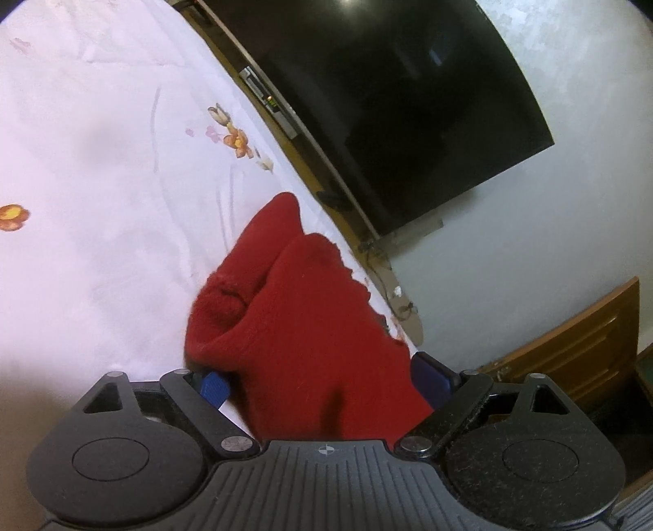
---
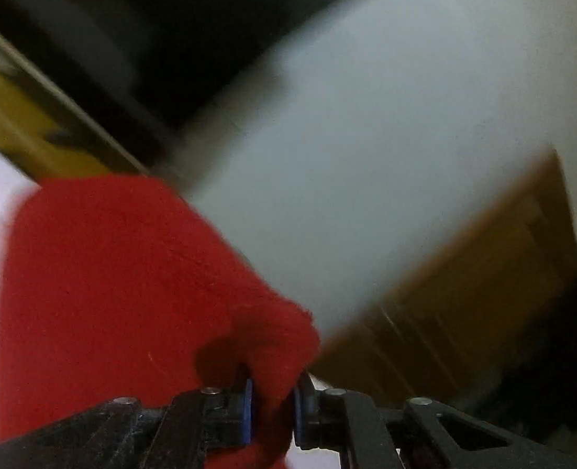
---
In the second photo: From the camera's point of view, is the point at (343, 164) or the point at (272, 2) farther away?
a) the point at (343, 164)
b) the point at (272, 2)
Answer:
a
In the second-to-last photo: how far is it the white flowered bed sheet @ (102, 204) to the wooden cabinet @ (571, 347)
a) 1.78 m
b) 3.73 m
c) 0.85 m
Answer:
a
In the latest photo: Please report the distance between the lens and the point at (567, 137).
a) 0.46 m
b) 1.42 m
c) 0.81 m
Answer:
b
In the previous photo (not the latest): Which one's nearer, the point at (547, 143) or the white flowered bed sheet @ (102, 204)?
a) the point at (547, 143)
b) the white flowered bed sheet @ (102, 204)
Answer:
b
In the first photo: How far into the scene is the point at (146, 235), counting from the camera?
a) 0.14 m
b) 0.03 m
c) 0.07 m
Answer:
a
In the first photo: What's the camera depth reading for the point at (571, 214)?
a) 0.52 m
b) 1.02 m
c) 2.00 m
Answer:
b
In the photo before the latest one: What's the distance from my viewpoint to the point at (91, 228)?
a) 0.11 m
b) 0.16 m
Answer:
a
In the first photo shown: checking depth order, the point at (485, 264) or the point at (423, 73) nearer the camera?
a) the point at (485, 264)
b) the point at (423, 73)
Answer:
b
